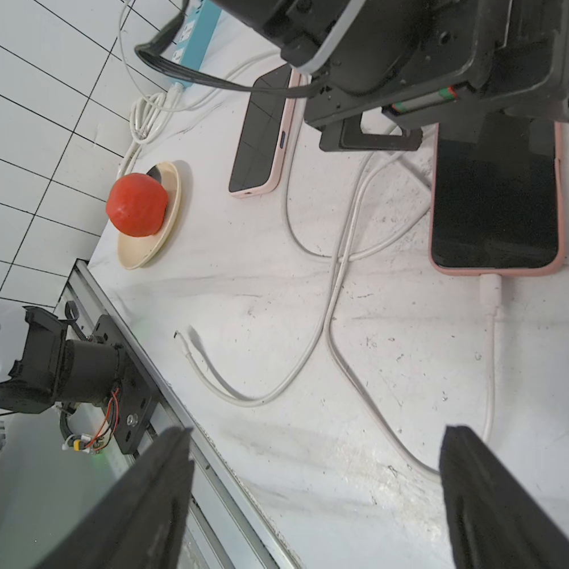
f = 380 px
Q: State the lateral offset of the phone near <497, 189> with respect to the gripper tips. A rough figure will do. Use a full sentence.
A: Laterally, the phone near <497, 189> lies away from the gripper tips by 0.10 meters right.
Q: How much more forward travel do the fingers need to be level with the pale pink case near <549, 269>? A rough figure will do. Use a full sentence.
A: The gripper's remaining advance to be level with the pale pink case near <549, 269> is 0.11 meters.
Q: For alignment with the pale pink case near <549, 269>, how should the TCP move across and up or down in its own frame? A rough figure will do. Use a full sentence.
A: In the gripper's own frame, pointing the fingers straight at the pale pink case near <549, 269> calls for a shift of 0.12 meters right and 0.02 meters down.
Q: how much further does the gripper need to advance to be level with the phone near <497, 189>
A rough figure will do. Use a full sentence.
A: The gripper's remaining advance to be level with the phone near <497, 189> is 0.16 meters.
